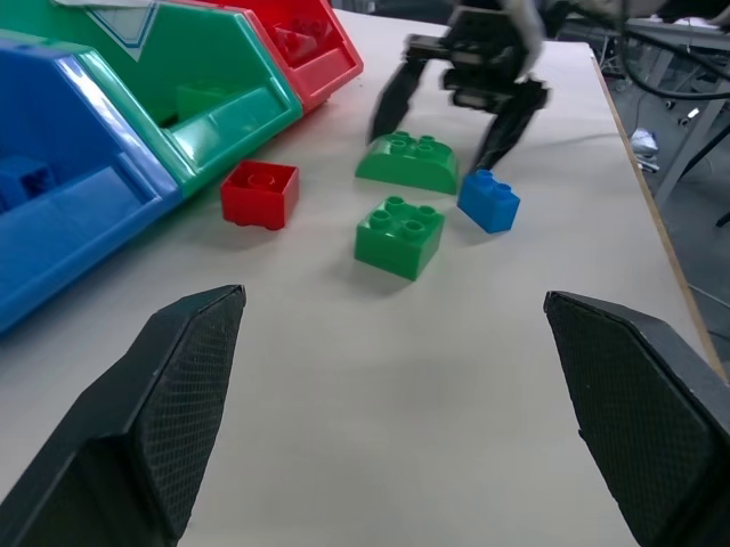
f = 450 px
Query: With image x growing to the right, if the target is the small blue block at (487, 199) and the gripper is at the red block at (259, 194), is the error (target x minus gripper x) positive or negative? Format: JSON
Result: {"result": "positive"}
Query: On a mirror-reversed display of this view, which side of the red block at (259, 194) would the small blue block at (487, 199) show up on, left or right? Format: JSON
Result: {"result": "left"}
